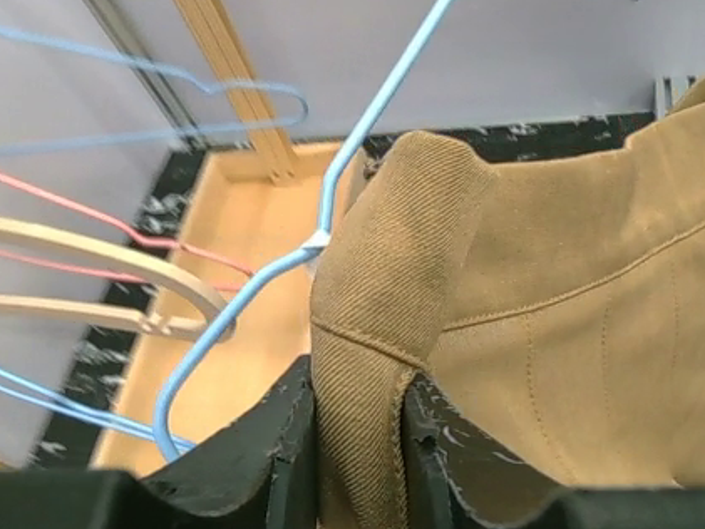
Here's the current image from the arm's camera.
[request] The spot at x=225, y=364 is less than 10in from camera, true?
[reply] no
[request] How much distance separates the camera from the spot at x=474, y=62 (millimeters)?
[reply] It's roughly 893mm from the lens.
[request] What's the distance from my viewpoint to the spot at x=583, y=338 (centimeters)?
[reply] It's about 18.8cm away.
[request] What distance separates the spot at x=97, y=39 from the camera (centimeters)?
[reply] That's 95.7cm.
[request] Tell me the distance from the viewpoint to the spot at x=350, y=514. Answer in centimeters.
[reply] That's 12.1cm.
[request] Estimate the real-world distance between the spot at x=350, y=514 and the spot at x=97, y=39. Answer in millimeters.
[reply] roughly 984mm
